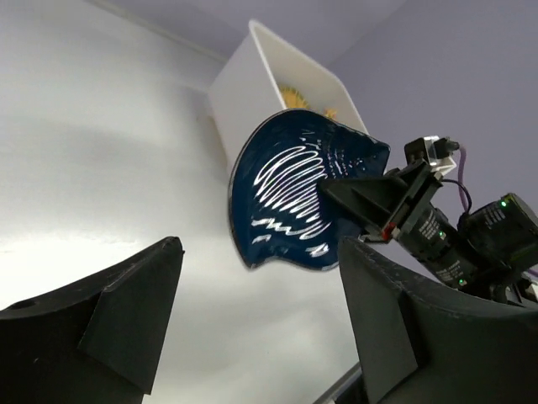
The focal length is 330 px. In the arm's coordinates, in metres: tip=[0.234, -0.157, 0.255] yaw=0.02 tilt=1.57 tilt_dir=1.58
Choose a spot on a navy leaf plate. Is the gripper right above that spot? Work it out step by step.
Navy leaf plate: pixel (281, 220)
Going straight down, the gripper lands at: (63, 353)
Error right in the picture ≈ 0.094 m
Error up in the picture ≈ 0.098 m
Picture right, in the arm's axes = (cos(yaw), sin(yaw)) = (cos(0.02), sin(0.02)) = (1.000, 0.020)
Picture up, in the arm's axes = (-sin(yaw), cos(yaw)) = (-0.020, 1.000)
Move = error right * picture right + error up * picture up = 0.094 * (1.000, 0.020) + 0.098 * (-0.020, 1.000) = (0.092, 0.100) m
New position = tip + move = (0.234, -0.157) + (0.092, 0.100) = (0.326, -0.057) m
Distance to move = sqrt(0.092^2 + 0.100^2) = 0.136 m
Lined up (within 0.02 m)? 0.136 >= 0.02, so no
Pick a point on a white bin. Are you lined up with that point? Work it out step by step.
White bin: pixel (245, 97)
Going straight down, the gripper lands at: (63, 353)
Error right in the picture ≈ 0.102 m
Error up in the picture ≈ 0.391 m
Picture right, in the arm's axes = (cos(yaw), sin(yaw)) = (cos(0.02), sin(0.02)) = (1.000, 0.020)
Picture up, in the arm's axes = (-sin(yaw), cos(yaw)) = (-0.020, 1.000)
Move = error right * picture right + error up * picture up = 0.102 * (1.000, 0.020) + 0.391 * (-0.020, 1.000) = (0.094, 0.393) m
New position = tip + move = (0.234, -0.157) + (0.094, 0.393) = (0.328, 0.236) m
Distance to move = sqrt(0.094^2 + 0.393^2) = 0.404 m
Lined up (within 0.02 m)? 0.404 >= 0.02, so no
